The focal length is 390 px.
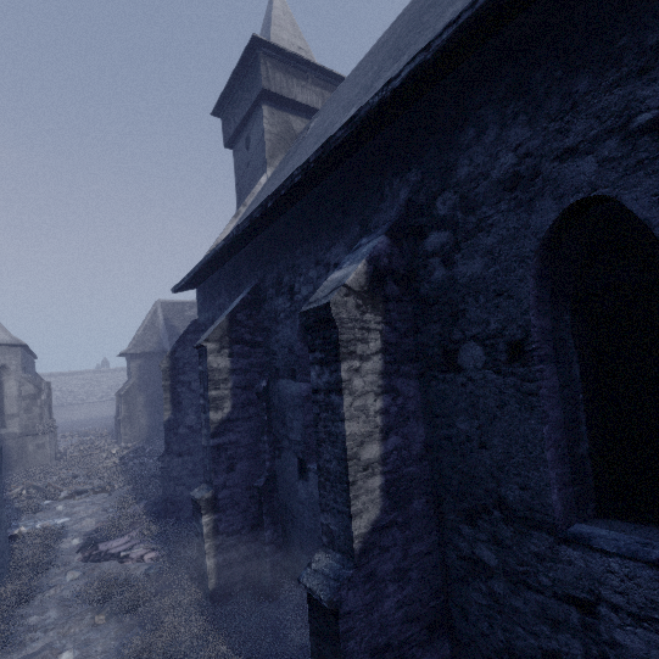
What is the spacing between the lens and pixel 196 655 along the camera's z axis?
18.0 ft

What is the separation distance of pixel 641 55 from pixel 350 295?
284 cm

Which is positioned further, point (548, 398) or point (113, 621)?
point (113, 621)

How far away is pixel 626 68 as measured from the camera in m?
2.74

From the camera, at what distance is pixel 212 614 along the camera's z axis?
637 cm

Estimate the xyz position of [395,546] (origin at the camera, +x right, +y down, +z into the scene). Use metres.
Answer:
(0.69, 2.26, 3.95)

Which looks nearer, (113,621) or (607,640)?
(607,640)

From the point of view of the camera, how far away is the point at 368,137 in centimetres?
498

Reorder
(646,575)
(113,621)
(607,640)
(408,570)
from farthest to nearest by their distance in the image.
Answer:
(113,621) > (408,570) > (607,640) > (646,575)

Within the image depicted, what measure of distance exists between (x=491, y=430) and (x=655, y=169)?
2.41m

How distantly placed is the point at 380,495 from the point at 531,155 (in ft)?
11.4

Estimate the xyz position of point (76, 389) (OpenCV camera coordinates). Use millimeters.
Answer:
(-46430, 11131, 73105)

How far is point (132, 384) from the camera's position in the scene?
31254mm

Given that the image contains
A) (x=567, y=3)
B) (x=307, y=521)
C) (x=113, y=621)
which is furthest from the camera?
(x=113, y=621)

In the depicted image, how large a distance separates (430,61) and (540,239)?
1991mm

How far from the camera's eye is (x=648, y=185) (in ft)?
8.63

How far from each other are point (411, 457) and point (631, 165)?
3.24 m

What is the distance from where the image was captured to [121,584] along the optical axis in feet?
26.5

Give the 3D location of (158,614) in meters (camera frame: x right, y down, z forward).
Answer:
(-3.24, 5.44, 7.34)

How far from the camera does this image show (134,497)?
1492 cm

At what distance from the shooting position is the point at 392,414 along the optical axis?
4.20 meters

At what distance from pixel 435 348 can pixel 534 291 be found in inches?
47.4

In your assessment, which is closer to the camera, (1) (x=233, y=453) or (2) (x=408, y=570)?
(2) (x=408, y=570)
